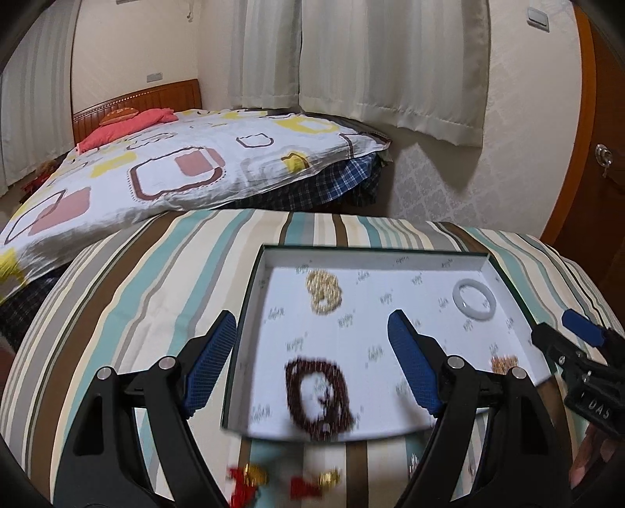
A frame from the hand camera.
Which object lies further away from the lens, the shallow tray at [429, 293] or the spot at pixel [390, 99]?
The spot at pixel [390, 99]
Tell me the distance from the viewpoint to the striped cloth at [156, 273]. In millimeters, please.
Approx. 277 millimeters
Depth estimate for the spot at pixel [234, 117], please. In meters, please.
Approx. 1.153 meters
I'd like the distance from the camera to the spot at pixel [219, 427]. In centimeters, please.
Approx. 14.5 centimeters
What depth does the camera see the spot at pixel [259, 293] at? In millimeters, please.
Approx. 259 millimeters
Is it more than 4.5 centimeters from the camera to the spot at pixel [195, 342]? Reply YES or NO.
YES
